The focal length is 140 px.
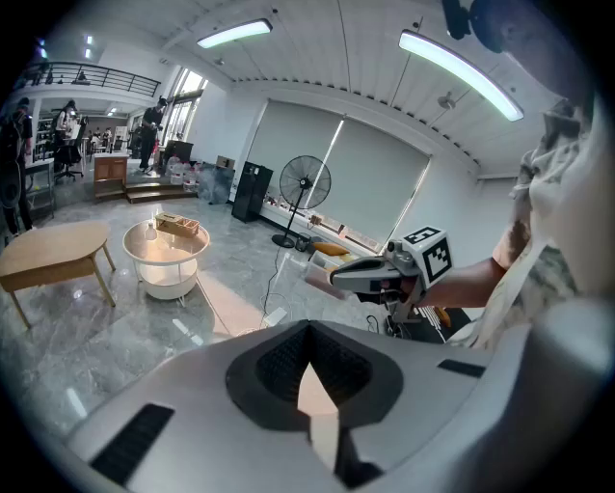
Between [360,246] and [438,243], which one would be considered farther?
[360,246]

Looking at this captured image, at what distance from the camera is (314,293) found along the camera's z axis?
1720mm

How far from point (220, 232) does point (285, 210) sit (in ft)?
4.64

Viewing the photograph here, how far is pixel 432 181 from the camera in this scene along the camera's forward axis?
83.63 inches

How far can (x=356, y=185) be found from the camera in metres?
2.60

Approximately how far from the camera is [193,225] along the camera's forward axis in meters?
0.94

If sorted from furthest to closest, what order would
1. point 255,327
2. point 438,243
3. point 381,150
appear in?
point 381,150
point 255,327
point 438,243

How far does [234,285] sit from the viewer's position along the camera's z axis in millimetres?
1325

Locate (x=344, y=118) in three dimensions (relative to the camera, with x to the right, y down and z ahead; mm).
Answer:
(730, -2542, 2275)

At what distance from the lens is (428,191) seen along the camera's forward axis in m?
2.20

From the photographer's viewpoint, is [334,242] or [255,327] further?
[334,242]

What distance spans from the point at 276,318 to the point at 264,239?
1.50m

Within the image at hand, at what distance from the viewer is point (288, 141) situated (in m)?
2.66

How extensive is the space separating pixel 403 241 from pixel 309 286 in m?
1.69

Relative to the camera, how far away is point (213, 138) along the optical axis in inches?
112.16

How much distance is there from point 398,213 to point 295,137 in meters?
2.60

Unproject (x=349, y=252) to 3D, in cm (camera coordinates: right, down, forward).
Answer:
(74.6, 10.3, 252.6)

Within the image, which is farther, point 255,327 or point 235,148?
point 235,148

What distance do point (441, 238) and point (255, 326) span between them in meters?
1.25

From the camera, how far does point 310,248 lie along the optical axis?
2.54 m

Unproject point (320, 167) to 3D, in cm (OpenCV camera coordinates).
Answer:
(19.1, -117.2, 198.9)

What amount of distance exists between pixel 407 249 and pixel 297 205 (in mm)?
2263

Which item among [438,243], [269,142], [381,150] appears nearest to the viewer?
[438,243]
